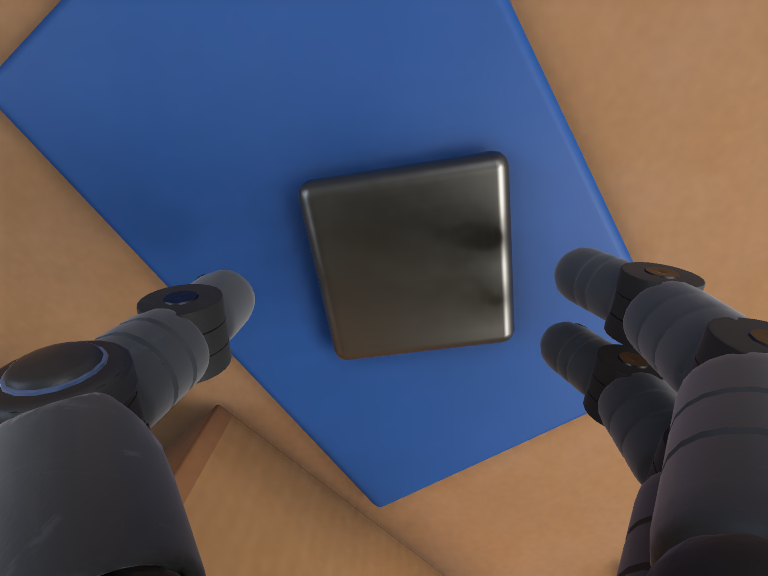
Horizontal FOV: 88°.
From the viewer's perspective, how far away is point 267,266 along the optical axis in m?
0.19

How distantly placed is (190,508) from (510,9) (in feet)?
0.84

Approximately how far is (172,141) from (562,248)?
0.18m

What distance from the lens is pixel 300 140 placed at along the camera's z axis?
171 millimetres

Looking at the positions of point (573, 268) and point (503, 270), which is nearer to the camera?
point (573, 268)

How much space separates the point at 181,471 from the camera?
0.647 ft

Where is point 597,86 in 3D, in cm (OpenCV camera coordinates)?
(9.1, -8.6, 17.1)

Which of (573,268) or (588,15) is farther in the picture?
(588,15)

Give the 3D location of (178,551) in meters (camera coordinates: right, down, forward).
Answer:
(-0.029, 0.037, 0.056)

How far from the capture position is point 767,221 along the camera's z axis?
190mm

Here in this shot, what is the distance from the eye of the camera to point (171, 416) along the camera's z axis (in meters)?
0.25

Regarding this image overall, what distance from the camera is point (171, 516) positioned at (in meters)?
0.06

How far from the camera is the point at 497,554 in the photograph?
0.29 metres

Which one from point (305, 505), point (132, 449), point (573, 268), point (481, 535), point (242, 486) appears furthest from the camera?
point (481, 535)

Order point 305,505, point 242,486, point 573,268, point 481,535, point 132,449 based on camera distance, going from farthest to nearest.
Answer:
point 481,535
point 305,505
point 242,486
point 573,268
point 132,449

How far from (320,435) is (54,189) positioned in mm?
187

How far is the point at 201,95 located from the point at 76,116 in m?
0.06

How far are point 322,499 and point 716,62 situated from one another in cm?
30.3

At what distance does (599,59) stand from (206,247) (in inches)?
7.58

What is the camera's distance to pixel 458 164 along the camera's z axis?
0.526 feet

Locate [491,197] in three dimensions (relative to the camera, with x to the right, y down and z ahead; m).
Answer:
(0.044, -0.037, 0.164)

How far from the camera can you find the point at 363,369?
0.705ft

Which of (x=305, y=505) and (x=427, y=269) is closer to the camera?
(x=427, y=269)
